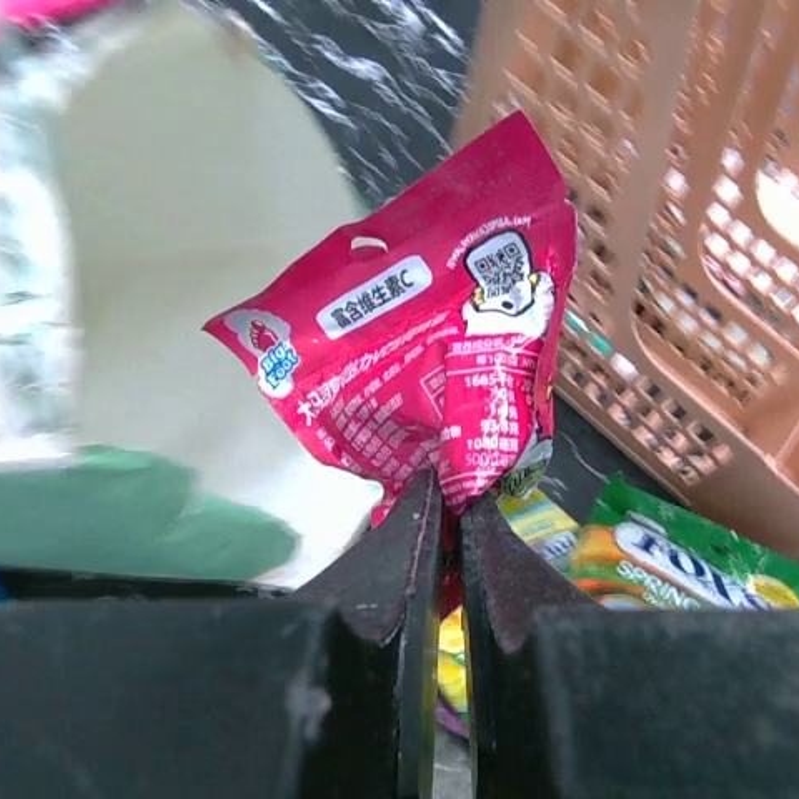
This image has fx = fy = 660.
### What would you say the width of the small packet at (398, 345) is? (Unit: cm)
7.1 cm

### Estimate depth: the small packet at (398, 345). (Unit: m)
0.139 m

